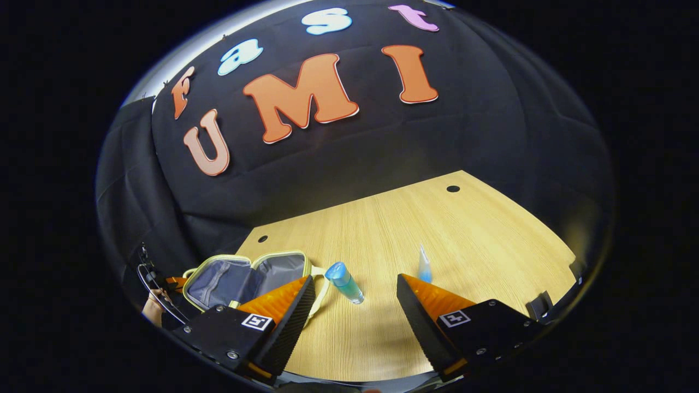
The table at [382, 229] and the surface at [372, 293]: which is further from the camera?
The table at [382, 229]
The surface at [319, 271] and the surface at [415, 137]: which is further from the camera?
The surface at [415, 137]
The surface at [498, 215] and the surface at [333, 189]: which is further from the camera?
The surface at [333, 189]
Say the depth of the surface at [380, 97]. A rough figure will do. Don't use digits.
Forty-nine centimetres
